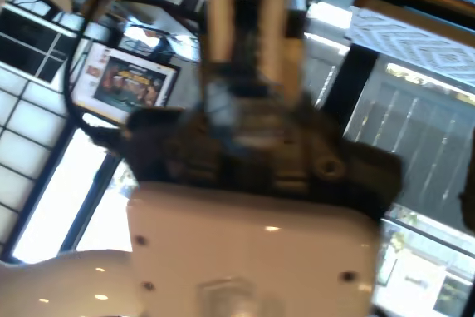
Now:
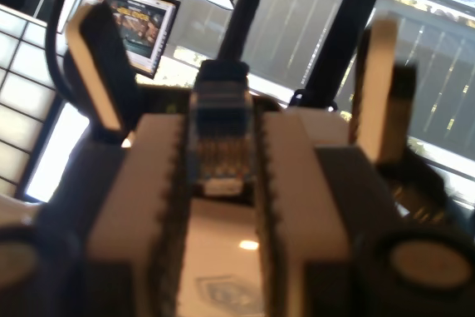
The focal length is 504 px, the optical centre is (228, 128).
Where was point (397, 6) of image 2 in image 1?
[389, 78]
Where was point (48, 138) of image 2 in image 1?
[39, 197]
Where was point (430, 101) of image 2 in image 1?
[423, 174]
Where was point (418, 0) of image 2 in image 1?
[410, 73]
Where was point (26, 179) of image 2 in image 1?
[14, 238]
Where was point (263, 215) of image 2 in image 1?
on the gripper
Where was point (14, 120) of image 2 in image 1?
[7, 178]
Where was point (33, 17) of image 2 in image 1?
[35, 76]
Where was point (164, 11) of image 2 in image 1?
[164, 75]
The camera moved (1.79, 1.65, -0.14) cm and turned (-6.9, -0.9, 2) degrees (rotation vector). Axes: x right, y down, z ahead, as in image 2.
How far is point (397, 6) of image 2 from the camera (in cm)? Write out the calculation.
Match in image 1: (389, 78)
Lens distortion: small
Without the rotation = (389, 78) rotated by (6.9, 0.9, -2) degrees = (398, 9)
Disparity in y = 9 - 6 = 3 px, too small to triangulate
Depth: about 309.1 cm
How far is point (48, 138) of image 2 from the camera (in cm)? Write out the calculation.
Match in image 1: (39, 197)
Lens distortion: small
Without the rotation = (39, 197) rotated by (6.9, 0.9, -2) degrees = (51, 142)
Disparity in y = 142 - 138 = 4 px, too small to triangulate
Depth: about 264.7 cm
